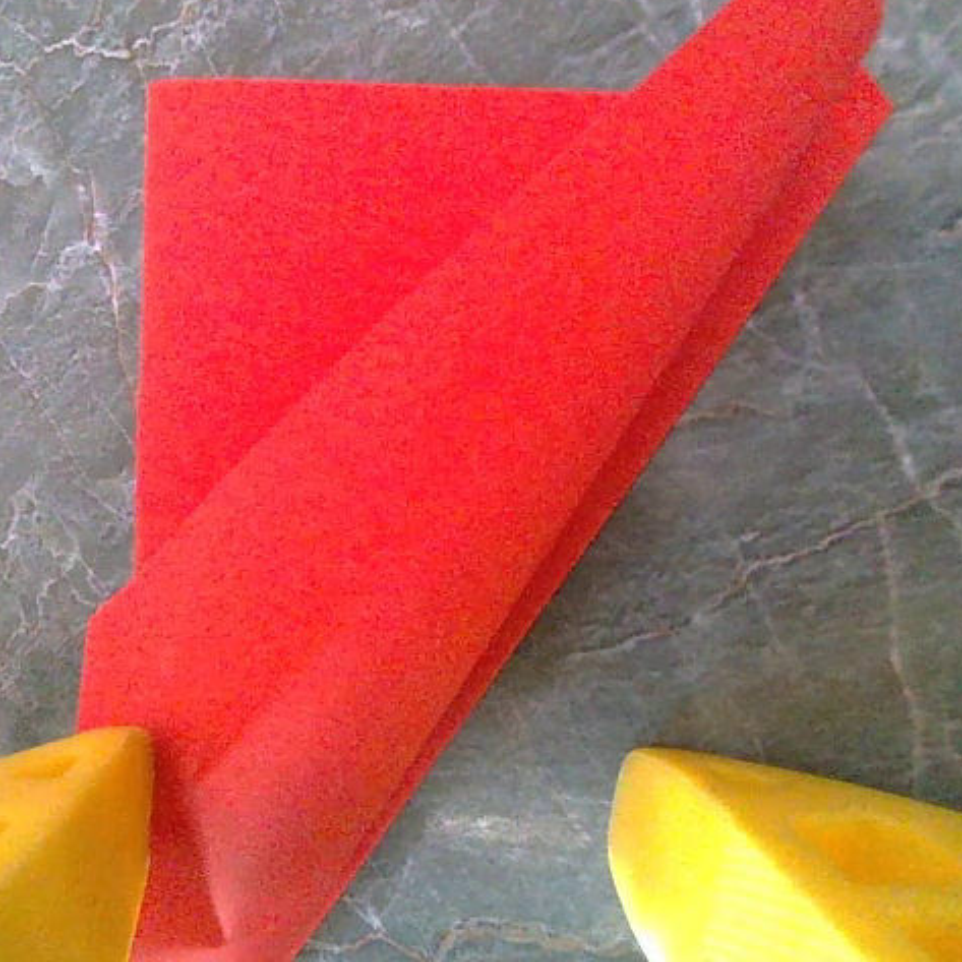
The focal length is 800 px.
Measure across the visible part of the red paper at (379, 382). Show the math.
Actual span: about 6.7 cm
Edges: (147, 220), (592, 532)
Apparent span = sqrt((592 - 147)^2 + (532 - 220)^2) = 543 px
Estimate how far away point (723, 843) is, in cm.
7.1
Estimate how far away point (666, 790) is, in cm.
8.1
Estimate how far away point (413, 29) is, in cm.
8.7
